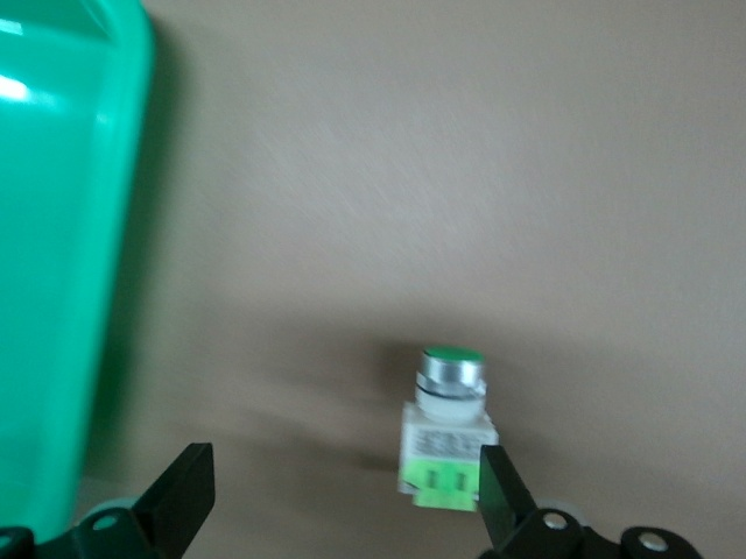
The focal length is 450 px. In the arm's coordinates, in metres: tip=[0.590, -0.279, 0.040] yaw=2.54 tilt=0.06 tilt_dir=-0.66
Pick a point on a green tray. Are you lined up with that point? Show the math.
Green tray: at (58, 233)
Spot straight below the gripper: (361, 407)
Error right in the image: about -0.142 m
Error up in the image: about 0.085 m
Image right, in the arm's axes = (cos(yaw), sin(yaw)) = (cos(2.54), sin(2.54)) = (-0.824, 0.566)
Image up, in the arm's axes = (-sin(yaw), cos(yaw)) = (-0.566, -0.824)
Move = error right * image right + error up * image up = -0.142 * (-0.824, 0.566) + 0.085 * (-0.566, -0.824) = (0.069, -0.150) m
New position = tip + move = (0.590, -0.279) + (0.069, -0.150) = (0.659, -0.429) m
Distance to move = sqrt(0.069^2 + (-0.150)^2) = 0.165 m
Lined up (within 0.02 m)? 0.165 >= 0.02, so no
